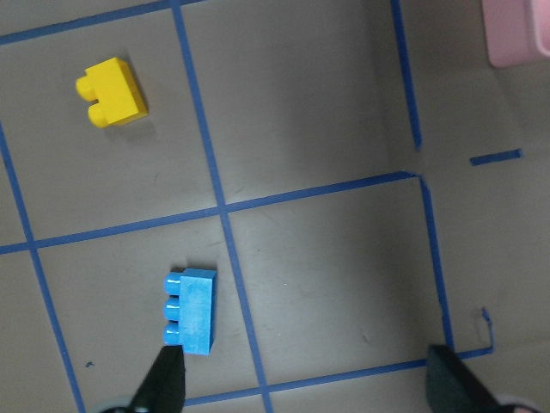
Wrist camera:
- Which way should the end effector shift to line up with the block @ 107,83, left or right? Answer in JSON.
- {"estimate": "left"}
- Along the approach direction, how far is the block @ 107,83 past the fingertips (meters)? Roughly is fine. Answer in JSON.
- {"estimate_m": 0.29}
